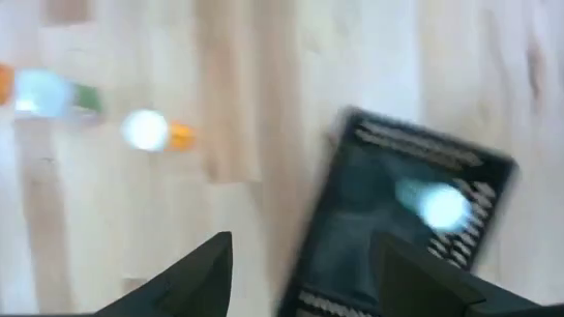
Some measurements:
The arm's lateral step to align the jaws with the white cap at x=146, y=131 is 90 millimetres to the left.
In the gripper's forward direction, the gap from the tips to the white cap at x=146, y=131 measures 122 millimetres.
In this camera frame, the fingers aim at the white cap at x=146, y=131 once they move up.
